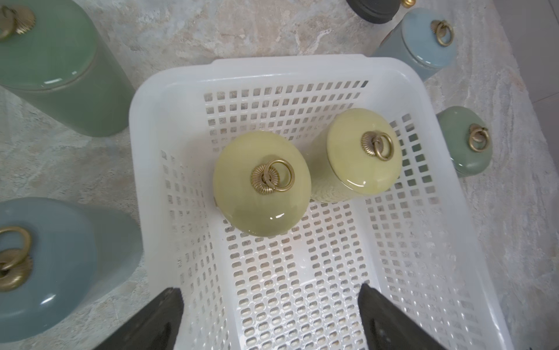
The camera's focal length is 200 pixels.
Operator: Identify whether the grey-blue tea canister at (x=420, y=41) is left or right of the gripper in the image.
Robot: right
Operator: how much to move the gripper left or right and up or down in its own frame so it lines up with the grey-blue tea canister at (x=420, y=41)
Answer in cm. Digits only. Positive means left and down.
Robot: [-17.9, -12.2]
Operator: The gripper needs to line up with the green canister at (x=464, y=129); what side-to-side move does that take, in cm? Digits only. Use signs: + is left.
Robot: -22.9
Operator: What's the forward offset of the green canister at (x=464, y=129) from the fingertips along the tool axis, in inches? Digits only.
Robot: 6.7
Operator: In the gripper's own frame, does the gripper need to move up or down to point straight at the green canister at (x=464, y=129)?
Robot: up
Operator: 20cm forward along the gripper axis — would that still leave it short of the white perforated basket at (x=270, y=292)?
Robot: No.
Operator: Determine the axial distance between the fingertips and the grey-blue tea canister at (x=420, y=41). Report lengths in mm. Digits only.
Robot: 220
